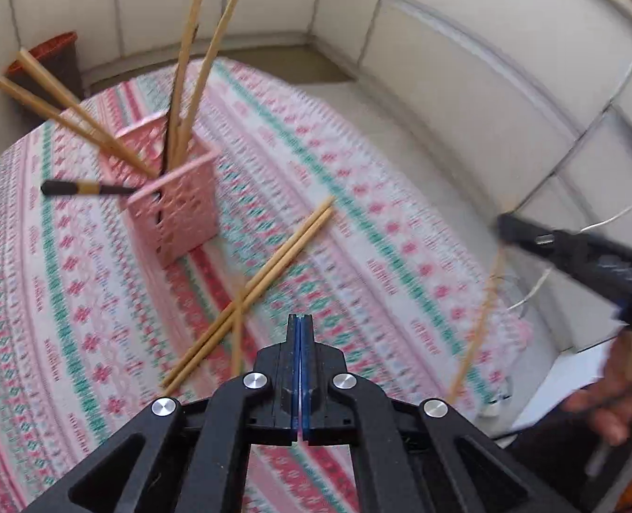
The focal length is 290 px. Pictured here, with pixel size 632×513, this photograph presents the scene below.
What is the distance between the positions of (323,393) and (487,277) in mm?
296

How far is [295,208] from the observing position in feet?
0.935

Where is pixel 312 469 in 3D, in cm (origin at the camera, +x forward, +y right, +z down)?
(17.5, 0.0, 16.0)

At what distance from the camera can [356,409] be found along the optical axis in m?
0.067

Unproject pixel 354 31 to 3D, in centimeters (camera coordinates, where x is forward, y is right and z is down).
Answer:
(81.0, 15.0, -81.0)

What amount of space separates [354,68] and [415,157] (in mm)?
464

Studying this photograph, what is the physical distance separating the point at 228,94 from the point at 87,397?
0.413 metres

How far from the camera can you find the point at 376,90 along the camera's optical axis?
0.897 m

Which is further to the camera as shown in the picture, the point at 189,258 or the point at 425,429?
the point at 189,258

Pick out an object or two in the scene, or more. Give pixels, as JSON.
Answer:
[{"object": "gold band", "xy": [81, 188]}, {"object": "held stick", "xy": [478, 327]}]

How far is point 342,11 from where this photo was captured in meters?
0.796

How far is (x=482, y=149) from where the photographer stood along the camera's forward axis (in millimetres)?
632

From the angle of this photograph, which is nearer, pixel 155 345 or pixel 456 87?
pixel 155 345

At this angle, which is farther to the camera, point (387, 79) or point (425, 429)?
point (387, 79)

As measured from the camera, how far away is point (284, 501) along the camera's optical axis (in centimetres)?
15.7

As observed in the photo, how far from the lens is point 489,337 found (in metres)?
0.260

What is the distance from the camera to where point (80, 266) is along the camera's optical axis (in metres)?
0.206

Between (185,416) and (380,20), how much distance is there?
3.449 ft
